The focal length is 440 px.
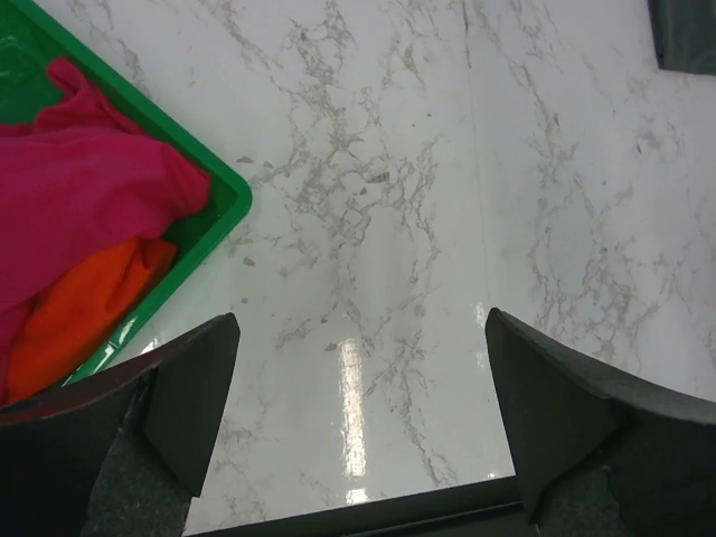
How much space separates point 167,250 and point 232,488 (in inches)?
7.85

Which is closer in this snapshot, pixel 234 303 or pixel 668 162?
pixel 234 303

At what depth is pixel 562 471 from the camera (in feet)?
0.31

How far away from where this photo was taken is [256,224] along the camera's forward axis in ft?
1.27

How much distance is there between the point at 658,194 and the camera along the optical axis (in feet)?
1.79

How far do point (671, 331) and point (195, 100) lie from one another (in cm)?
58.4

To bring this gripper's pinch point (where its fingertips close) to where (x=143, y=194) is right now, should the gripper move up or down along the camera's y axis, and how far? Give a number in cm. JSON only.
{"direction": "up", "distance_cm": 7.0}

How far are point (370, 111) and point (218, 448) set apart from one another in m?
0.34

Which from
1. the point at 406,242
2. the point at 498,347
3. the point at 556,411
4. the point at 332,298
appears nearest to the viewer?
the point at 556,411

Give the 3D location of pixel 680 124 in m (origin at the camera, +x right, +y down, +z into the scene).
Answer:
(0.418, -0.193, 0.573)

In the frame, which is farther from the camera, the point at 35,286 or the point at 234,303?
the point at 234,303

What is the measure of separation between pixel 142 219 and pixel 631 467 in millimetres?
299

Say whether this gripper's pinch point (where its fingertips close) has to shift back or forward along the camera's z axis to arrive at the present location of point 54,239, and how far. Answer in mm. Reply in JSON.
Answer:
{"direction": "forward", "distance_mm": 113}

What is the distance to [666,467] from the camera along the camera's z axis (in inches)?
2.42

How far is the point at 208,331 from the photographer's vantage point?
4.91 inches

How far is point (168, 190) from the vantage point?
0.31 m

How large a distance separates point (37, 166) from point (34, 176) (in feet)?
0.04

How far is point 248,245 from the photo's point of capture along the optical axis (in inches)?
15.07

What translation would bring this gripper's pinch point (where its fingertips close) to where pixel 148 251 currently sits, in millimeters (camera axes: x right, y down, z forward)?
(-157, -33, 171)

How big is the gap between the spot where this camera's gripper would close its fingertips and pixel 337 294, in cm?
25.4

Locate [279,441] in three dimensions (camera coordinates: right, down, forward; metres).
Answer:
(-0.072, 0.145, 0.371)

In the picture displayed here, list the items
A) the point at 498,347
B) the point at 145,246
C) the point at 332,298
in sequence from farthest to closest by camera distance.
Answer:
1. the point at 332,298
2. the point at 145,246
3. the point at 498,347

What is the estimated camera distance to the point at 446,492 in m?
0.41

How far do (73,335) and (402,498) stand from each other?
0.30 meters

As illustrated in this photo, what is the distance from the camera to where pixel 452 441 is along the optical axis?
0.42m

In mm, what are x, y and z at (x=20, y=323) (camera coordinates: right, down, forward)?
(-218, 34, 275)

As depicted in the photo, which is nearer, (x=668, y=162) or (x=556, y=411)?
(x=556, y=411)
